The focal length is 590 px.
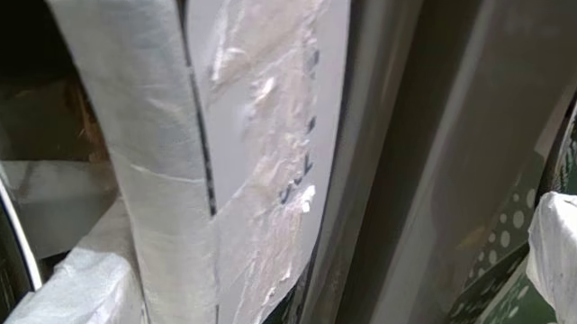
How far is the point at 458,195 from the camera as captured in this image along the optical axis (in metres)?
0.253

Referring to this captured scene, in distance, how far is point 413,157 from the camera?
0.231m

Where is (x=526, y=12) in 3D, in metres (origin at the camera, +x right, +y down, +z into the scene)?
(0.080, -0.050, 0.201)

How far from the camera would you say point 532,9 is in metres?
0.201

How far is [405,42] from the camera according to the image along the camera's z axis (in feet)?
0.666

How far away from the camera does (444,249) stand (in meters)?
0.277

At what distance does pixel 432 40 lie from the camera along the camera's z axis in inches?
8.00

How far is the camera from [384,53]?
20.1 cm

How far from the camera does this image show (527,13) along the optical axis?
0.202 m

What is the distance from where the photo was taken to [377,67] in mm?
203
